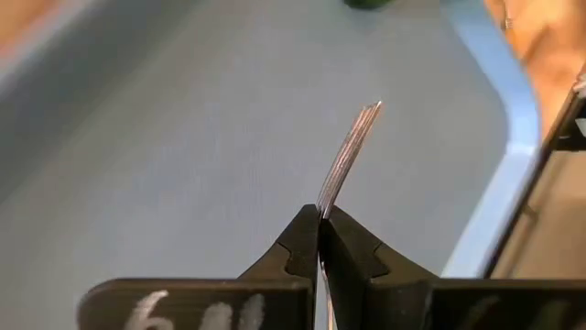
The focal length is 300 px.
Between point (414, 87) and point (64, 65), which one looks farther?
point (414, 87)

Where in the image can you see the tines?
(348, 159)

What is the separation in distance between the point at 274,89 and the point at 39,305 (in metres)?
0.186

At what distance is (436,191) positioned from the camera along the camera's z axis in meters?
0.276

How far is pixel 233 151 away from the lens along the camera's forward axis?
19.9cm

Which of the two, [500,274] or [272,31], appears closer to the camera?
[272,31]

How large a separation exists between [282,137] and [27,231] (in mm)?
154

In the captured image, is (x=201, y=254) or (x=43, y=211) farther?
(x=201, y=254)

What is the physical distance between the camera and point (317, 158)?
22.4 centimetres

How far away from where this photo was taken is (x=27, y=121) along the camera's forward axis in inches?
6.02

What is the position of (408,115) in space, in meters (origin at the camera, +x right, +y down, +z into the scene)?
(0.100, -0.045, 0.259)

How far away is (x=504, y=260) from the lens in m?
0.327

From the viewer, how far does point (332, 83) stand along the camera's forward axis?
0.227m

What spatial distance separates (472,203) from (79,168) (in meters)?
0.331

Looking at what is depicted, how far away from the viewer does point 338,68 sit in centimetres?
22.9

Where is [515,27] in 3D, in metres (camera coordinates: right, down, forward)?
(0.240, -0.153, 0.320)

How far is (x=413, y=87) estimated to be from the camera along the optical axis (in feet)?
0.852

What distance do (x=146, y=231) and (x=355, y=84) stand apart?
0.182 m
